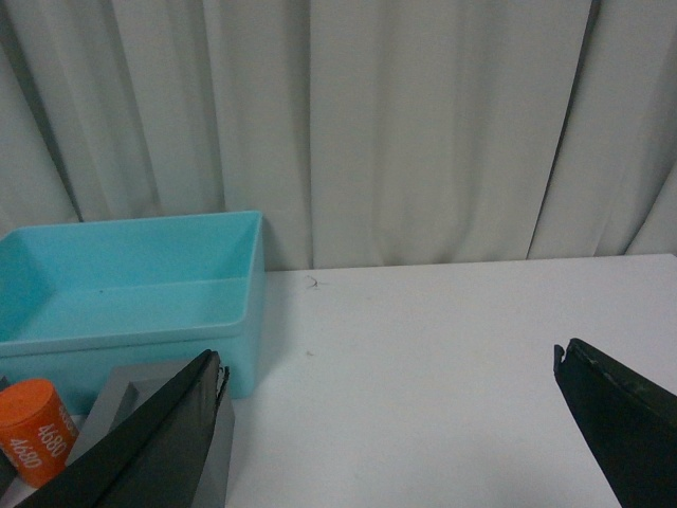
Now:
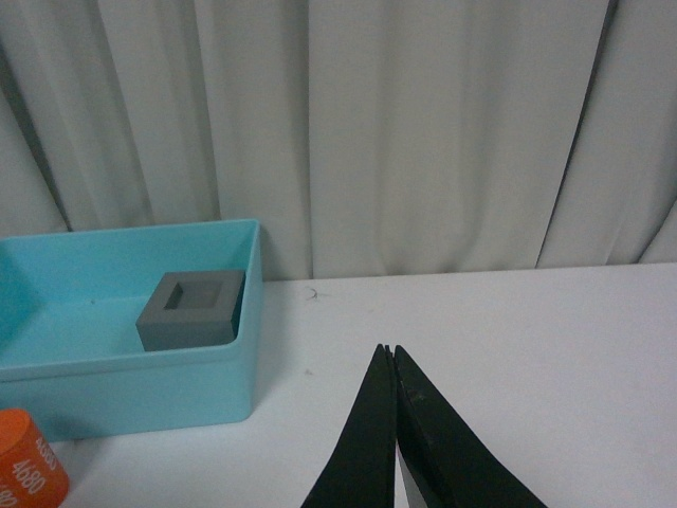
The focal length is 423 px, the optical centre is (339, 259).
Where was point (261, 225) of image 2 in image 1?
[264, 217]
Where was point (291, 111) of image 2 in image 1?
[293, 107]
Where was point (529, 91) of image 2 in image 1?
[518, 89]
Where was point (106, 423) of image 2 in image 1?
hidden
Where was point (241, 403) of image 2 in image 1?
[246, 380]
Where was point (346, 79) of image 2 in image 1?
[345, 77]
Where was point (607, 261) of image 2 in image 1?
[595, 253]
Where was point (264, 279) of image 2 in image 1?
[267, 269]
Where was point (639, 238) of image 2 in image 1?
[625, 231]
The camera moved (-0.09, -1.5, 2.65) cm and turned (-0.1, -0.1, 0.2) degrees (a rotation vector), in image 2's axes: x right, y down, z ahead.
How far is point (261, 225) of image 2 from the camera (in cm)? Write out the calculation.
In image 1: (264, 217)
Lens distortion: small
With the camera's turn undone = (264, 217) rotated by (0.1, 0.1, -0.2) degrees = (265, 217)
Disparity in y = 217 - 225 = -8 px, too small to triangulate
Depth ≈ 54.7 cm
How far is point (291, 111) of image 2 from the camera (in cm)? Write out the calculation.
In image 1: (293, 107)
Lens distortion: small
With the camera's turn undone = (293, 107) rotated by (0.1, 0.1, -0.2) degrees = (293, 106)
Disparity in y = 106 - 111 = -5 px, too small to triangulate
Depth ≈ 47.1 cm
